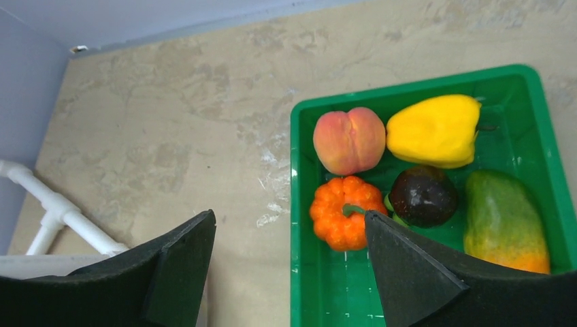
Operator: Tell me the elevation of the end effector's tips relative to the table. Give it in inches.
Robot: 8.7in.
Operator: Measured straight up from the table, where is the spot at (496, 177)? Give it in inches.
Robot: 1.9in.
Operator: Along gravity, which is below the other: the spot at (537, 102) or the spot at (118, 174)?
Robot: The spot at (118, 174).
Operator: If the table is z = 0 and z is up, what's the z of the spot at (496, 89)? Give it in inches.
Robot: 1.6in.
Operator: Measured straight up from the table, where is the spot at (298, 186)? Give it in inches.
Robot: 2.4in.
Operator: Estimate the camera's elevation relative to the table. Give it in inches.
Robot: 14.2in.
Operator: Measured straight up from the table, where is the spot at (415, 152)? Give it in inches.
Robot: 2.0in.
